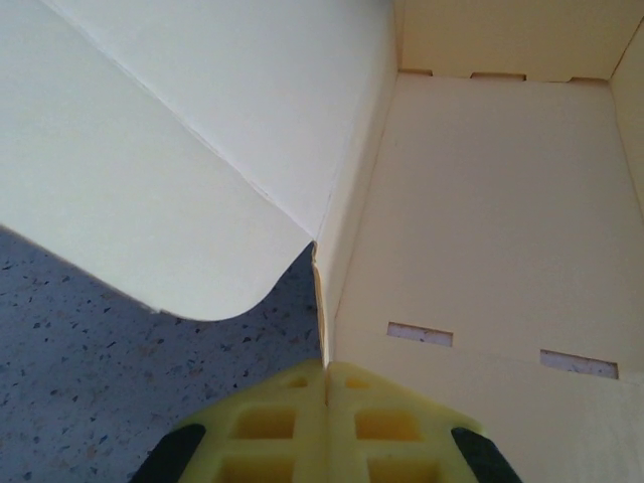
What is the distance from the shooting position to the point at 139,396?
0.12 metres

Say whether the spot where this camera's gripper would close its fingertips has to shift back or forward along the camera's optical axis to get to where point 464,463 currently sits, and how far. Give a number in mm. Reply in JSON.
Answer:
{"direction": "back", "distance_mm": 40}

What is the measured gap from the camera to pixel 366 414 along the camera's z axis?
69mm

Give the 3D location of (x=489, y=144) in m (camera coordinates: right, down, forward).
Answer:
(0.072, -0.041, 0.167)

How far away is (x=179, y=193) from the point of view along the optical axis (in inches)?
2.46

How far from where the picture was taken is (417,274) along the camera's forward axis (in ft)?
0.45

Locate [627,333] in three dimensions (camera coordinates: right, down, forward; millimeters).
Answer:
(92, 28, 116)

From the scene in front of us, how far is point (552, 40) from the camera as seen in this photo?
6.63 inches

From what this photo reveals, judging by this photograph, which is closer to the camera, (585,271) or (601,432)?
(601,432)

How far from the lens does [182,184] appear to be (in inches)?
2.48

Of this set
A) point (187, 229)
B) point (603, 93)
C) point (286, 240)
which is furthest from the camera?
point (603, 93)

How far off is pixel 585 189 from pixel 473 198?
0.137 ft

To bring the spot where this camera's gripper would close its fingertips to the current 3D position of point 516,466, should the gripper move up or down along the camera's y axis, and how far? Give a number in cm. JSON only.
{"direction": "down", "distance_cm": 2.3}

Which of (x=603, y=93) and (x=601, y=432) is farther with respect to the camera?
(x=603, y=93)

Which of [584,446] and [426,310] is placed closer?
[584,446]

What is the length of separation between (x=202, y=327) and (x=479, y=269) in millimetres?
98

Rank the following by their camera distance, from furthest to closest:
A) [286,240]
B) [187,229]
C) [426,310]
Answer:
[426,310]
[286,240]
[187,229]

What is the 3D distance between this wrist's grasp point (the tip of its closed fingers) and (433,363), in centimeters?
4.0

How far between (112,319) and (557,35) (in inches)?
8.41

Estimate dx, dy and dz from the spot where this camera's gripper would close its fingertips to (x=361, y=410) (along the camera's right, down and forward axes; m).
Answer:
(0.006, -0.004, -0.024)

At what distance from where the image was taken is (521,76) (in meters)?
0.19

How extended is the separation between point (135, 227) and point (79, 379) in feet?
0.33

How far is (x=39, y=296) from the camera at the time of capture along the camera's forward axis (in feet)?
0.49

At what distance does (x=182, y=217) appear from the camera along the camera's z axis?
62mm

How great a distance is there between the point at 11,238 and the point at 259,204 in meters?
0.15

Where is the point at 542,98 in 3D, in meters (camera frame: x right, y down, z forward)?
(0.101, -0.065, 0.177)
